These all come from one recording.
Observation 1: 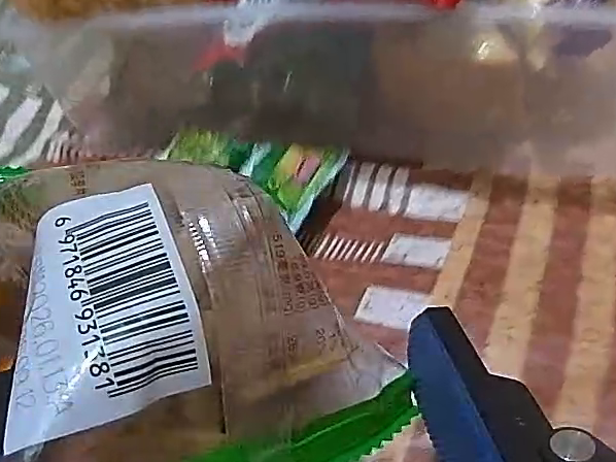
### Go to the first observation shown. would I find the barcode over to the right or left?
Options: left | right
left

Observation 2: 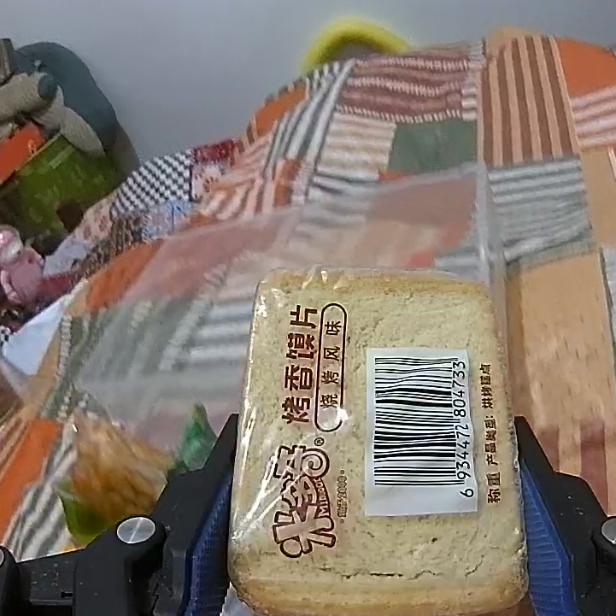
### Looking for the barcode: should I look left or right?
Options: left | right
right

